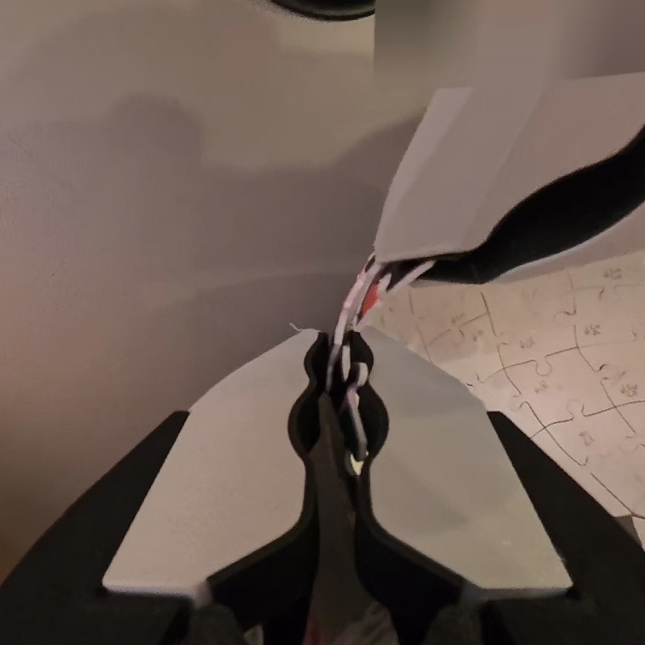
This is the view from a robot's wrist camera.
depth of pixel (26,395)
0.141 metres
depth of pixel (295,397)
0.096 metres
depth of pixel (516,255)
0.084 metres
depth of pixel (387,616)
0.182 metres
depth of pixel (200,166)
0.154 metres
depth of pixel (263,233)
0.161 metres
